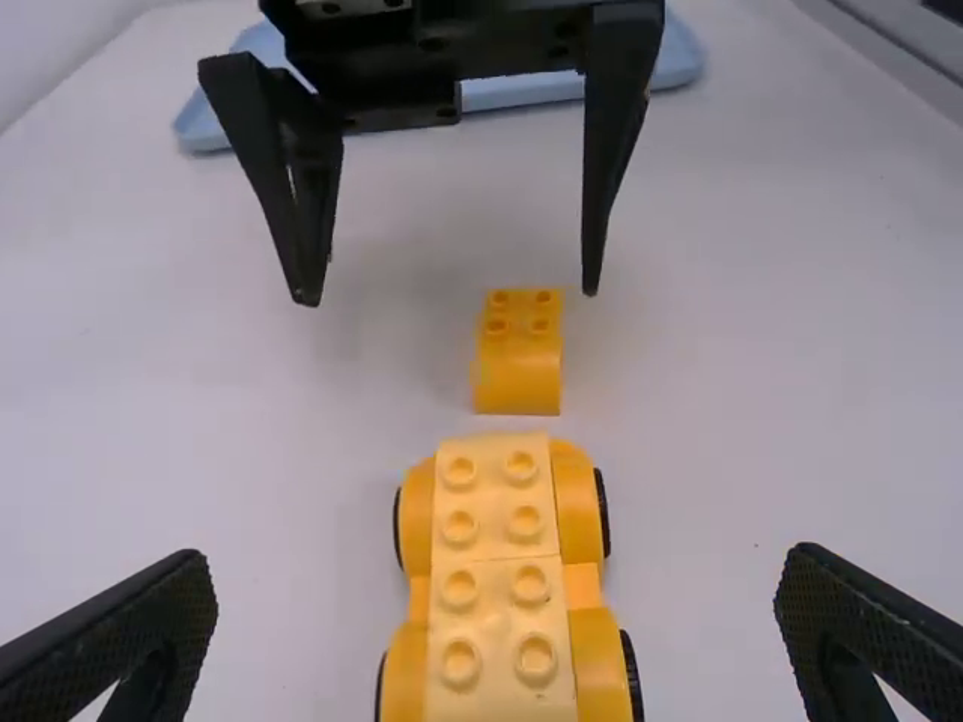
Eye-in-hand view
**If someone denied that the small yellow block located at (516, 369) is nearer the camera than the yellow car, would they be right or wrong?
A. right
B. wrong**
A

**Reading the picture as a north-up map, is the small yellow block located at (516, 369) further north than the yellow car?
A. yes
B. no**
A

